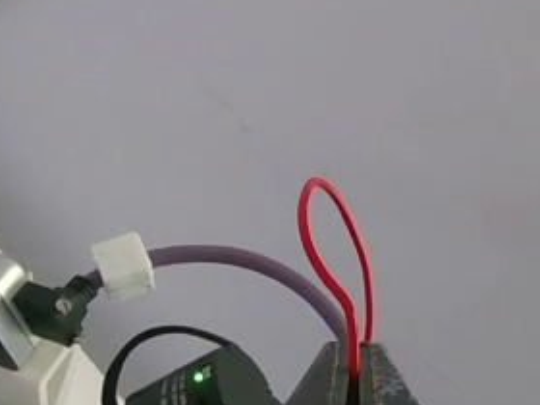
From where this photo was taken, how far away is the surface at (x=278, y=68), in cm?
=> approx. 79.7cm
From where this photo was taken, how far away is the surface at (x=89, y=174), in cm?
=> approx. 87.3cm
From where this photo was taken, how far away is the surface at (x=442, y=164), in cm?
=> approx. 77.7cm
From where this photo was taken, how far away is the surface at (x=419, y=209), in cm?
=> approx. 79.4cm
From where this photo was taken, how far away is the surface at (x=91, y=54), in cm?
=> approx. 84.0cm
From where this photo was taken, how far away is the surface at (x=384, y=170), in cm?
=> approx. 79.4cm
